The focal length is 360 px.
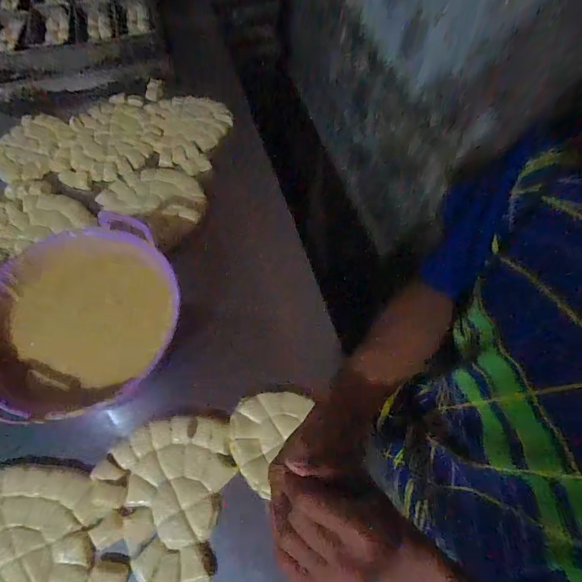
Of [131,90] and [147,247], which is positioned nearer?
[147,247]

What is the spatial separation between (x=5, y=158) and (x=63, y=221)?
213 millimetres

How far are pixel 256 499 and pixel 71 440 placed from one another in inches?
11.40

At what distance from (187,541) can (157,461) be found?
0.360 ft

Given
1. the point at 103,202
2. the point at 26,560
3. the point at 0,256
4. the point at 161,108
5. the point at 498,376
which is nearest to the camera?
the point at 498,376

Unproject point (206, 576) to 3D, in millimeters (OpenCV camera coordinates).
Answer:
(-108, 360, 417)

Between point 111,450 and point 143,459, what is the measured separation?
50 millimetres

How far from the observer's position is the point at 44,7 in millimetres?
843

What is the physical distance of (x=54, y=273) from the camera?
1.769 feet

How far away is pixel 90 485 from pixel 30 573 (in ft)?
0.371

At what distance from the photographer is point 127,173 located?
2.395ft

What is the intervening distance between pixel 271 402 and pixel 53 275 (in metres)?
0.391

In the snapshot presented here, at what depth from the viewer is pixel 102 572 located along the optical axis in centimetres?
41.0

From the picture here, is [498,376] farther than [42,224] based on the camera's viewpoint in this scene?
No

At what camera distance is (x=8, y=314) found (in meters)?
0.505

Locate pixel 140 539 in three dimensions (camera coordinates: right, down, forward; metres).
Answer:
(-0.197, 0.325, 0.429)

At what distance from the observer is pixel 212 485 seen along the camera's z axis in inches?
18.43

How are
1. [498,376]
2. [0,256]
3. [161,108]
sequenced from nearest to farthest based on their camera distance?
[498,376]
[0,256]
[161,108]

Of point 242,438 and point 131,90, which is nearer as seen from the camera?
point 242,438

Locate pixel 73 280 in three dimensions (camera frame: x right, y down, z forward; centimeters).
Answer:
(-34.5, -1.4, 54.6)

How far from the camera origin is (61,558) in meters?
0.410

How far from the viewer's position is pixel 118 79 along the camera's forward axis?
0.825 metres

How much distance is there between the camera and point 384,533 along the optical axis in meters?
0.237
